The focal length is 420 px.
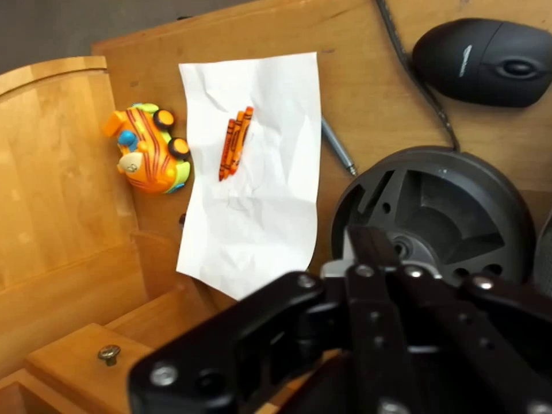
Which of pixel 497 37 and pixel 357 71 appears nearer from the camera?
pixel 497 37

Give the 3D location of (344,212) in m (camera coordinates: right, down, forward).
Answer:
(0.062, 0.005, 0.384)

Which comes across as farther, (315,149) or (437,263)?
(315,149)

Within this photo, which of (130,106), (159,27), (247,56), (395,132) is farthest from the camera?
(130,106)

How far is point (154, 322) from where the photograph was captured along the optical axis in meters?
0.598

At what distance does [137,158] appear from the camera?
54.7 centimetres

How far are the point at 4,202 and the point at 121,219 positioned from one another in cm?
16.6

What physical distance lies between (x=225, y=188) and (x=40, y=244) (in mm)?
268

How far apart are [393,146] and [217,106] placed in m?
0.229

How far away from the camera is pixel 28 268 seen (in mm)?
569

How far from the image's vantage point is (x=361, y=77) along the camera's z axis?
1.311 feet

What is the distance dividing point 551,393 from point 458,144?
0.320 metres

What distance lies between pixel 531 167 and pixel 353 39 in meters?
0.192

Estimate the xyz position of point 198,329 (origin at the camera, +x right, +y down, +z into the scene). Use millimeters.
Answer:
(-18, 29, 100)

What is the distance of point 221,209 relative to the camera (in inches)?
21.45

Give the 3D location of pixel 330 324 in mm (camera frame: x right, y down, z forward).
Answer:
(16, 35, 124)

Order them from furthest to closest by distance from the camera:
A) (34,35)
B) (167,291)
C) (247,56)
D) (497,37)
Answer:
1. (34,35)
2. (167,291)
3. (247,56)
4. (497,37)

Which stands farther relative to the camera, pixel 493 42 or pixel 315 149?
pixel 315 149

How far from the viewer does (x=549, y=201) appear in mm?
333

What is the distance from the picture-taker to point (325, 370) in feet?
0.297

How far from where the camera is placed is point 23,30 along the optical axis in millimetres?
2255

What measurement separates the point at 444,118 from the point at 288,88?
0.518ft

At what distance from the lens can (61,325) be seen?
60.1 centimetres
